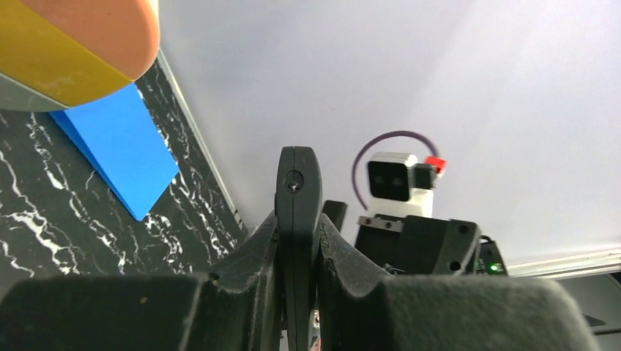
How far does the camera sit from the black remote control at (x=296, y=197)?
Maybe 3.9 inches.

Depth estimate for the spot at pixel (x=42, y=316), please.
About 1.2 inches from the camera.

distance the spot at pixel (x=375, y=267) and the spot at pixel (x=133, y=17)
They're about 10.7 inches apart.

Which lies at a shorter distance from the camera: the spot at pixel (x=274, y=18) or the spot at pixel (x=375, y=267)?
The spot at pixel (x=375, y=267) is closest.

